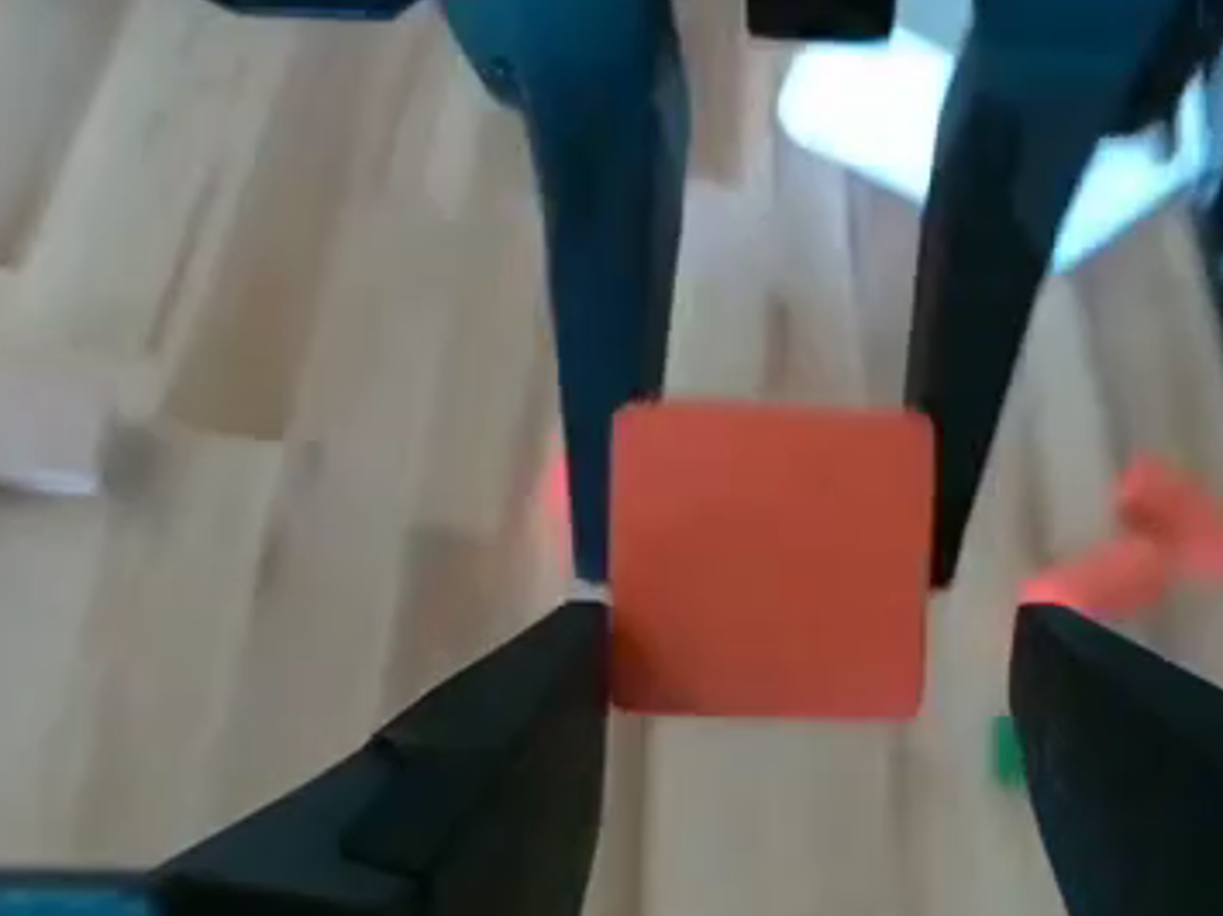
(1) Grasp planning: width of the red-orange block at (x=766, y=494)? (in meters)
Solution: 0.030 m
